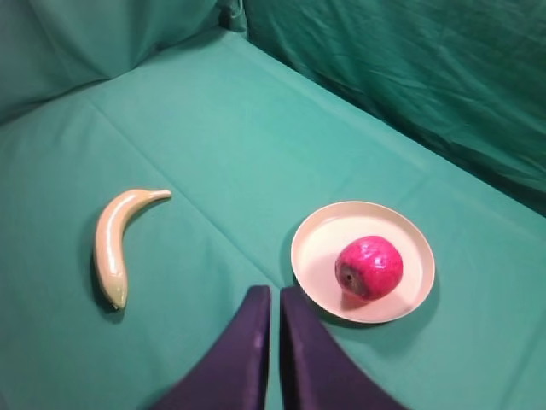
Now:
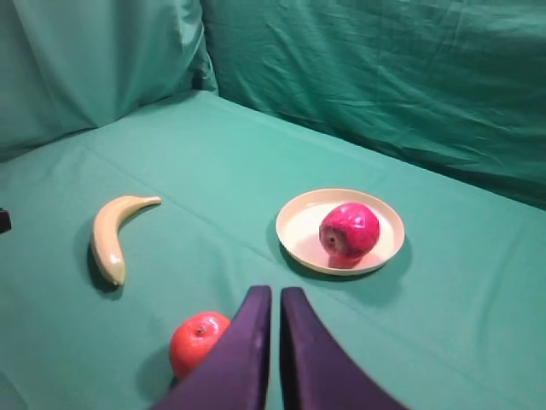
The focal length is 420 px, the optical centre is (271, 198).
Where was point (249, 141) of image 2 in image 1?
[275, 114]
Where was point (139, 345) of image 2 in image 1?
[136, 385]
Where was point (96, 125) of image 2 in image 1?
[109, 77]
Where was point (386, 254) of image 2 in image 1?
[409, 297]
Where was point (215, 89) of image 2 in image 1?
[244, 30]
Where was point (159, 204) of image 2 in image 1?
[169, 198]
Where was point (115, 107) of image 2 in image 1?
[130, 55]
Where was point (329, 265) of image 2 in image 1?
[343, 305]
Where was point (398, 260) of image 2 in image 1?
[423, 306]
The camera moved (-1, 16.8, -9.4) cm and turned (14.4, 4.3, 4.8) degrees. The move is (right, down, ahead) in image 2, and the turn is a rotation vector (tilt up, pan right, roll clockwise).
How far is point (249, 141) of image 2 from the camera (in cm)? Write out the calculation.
In image 1: (275, 114)
Lens distortion: small
Corrected for the turn = (275, 114) rotated by (-14.4, -4.3, -4.8) degrees = (241, 222)
Disparity in y = 222 - 141 = 81 px
Pixels from centre = 222 - 198 = 24 px
Depth = (focal length * move down - pixels from centre * move ahead) / disparity = (420 * 16.8 - 24 * (-9.4)) / 81 = (7056 - (-225.6)) / 81 = 7281.6 / 81 = 89.9 cm
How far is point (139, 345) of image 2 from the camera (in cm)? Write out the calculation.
In image 1: (136, 385)
Lens distortion: small
Corrected for the turn = (136, 385) rotated by (-14.4, -4.3, -4.8) degrees = (98, 555)
Disparity in y = 555 - 345 = 210 px
Pixels from centre = 555 - 198 = 357 px
Depth = (focal length * move down - pixels from centre * move ahead) / disparity = (420 * 16.8 - 357 * (-9.4)) / 210 = (7056 - (-3355.8)) / 210 = 10411.8 / 210 = 49.6 cm
